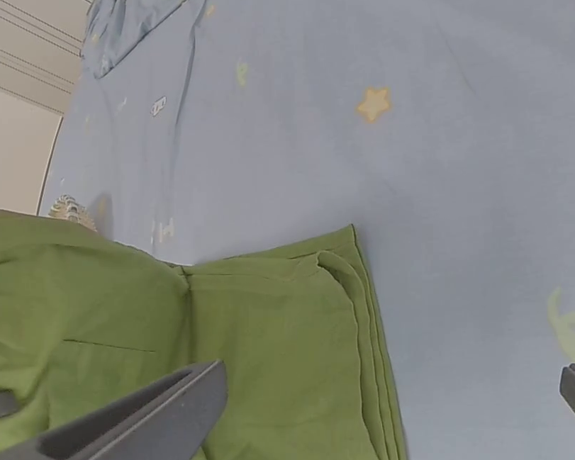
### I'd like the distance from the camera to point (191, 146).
50.4 centimetres

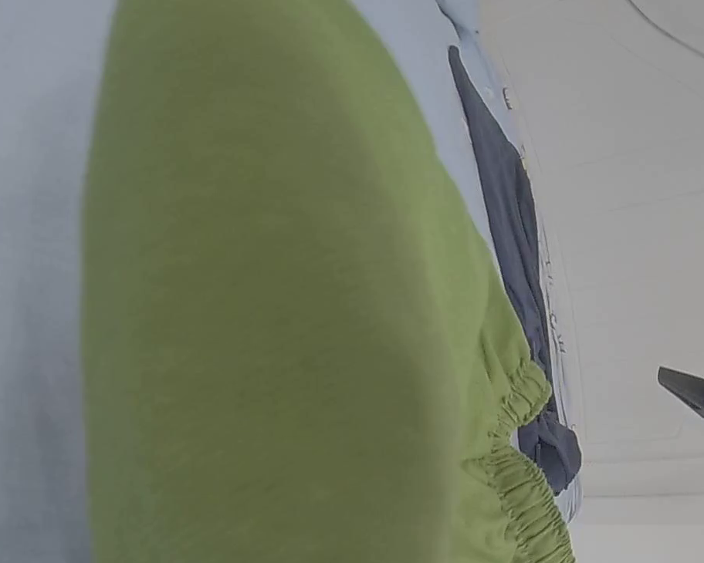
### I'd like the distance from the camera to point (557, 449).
39.1 centimetres

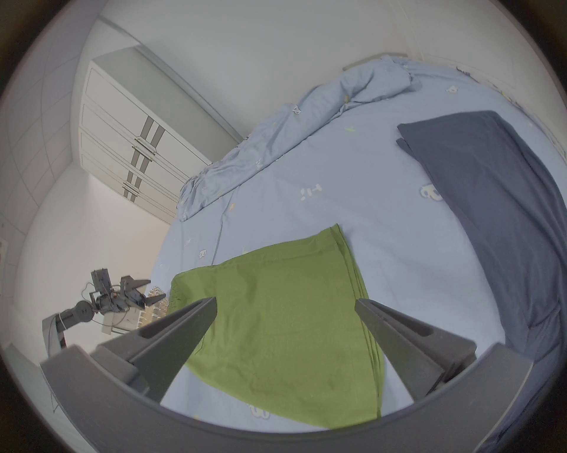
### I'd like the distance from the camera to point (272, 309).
22.1 centimetres

